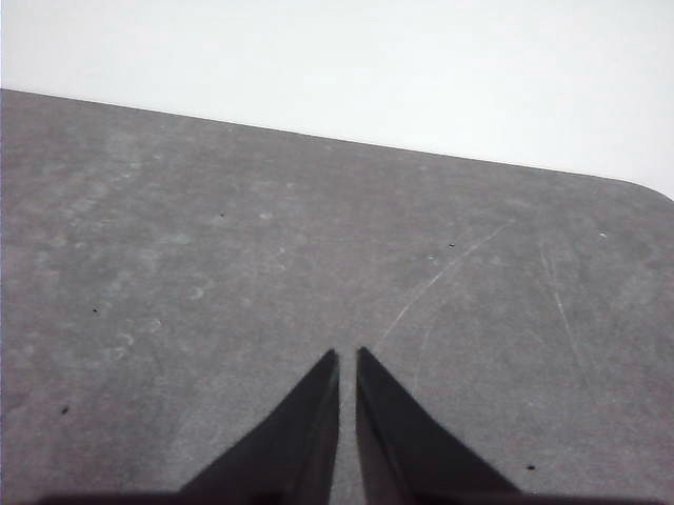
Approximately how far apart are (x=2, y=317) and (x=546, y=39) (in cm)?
63.0

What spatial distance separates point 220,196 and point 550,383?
0.341 meters

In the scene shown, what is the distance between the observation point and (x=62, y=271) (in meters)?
0.341

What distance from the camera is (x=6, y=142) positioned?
0.512m

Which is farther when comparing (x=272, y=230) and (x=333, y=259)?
(x=272, y=230)

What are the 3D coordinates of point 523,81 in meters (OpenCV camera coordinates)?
(0.232, -0.221, 0.621)

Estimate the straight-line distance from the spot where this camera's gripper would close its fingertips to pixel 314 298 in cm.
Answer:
23.8

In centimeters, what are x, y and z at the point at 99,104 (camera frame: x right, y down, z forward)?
(-34.4, -20.5, 66.7)

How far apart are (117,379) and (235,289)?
0.349 ft

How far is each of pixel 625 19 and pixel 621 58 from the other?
1.80 inches

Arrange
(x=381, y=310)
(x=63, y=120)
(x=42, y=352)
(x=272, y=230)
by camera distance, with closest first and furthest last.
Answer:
(x=42, y=352)
(x=381, y=310)
(x=272, y=230)
(x=63, y=120)

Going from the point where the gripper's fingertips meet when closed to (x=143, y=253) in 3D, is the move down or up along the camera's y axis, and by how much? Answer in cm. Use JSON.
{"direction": "up", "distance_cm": 2.8}

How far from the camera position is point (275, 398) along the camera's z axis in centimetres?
27.4

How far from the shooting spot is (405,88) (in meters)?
0.633

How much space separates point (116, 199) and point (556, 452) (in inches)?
16.09

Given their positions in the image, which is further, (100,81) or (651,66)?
(100,81)

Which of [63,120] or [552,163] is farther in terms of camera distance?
[552,163]

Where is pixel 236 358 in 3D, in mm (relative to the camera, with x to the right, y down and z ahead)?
(-68, 67, 295)

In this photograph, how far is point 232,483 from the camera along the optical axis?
6.8 cm

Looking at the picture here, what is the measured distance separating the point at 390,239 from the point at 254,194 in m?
0.153

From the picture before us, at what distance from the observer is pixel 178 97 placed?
65.9 cm

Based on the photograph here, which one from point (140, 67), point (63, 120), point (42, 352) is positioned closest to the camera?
point (42, 352)

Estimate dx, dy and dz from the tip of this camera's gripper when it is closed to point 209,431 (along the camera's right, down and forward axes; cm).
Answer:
(-7.2, 6.5, 12.6)

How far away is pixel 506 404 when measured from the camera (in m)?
0.296

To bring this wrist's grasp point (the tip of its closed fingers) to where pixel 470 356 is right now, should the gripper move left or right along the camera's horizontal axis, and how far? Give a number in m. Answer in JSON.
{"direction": "right", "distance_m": 0.085}

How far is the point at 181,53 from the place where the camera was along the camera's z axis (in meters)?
0.629

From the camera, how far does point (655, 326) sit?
0.391m
